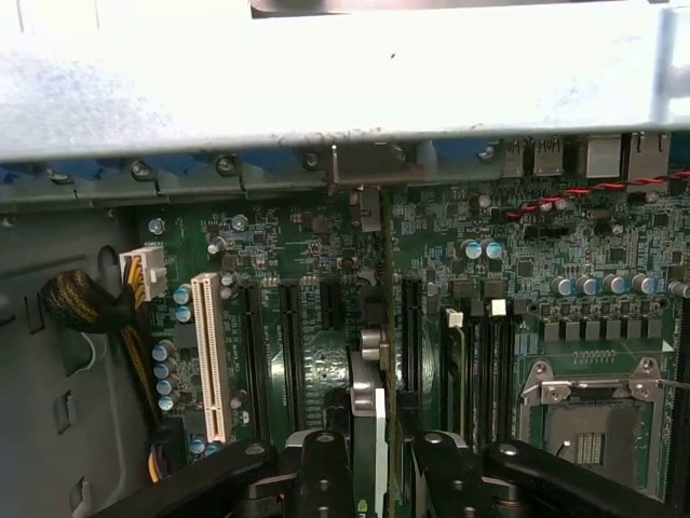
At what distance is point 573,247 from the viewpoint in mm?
211

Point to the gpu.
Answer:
(383, 357)

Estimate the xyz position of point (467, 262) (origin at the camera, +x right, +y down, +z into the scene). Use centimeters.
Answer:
(6.1, 0.2, 21.3)

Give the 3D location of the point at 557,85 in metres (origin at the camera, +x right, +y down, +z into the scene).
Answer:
(0.029, -0.024, 0.058)

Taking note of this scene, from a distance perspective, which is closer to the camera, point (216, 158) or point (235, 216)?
point (216, 158)

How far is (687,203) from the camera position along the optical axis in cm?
20.8

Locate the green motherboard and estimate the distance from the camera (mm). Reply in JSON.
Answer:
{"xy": [324, 243], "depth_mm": 212}

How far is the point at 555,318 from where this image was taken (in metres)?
0.216

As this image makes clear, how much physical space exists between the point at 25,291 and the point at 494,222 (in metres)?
0.198

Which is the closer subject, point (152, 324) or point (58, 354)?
point (58, 354)

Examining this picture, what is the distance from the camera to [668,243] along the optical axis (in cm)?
21.1

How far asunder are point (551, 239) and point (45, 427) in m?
0.230

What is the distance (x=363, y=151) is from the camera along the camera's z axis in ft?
0.324

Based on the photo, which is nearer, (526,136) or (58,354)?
(526,136)

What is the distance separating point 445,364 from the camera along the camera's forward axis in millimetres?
219

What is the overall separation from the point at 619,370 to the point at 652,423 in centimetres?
3.6

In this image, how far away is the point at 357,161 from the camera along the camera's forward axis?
10.0 cm

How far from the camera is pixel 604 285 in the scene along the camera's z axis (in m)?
0.213

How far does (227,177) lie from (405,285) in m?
0.129
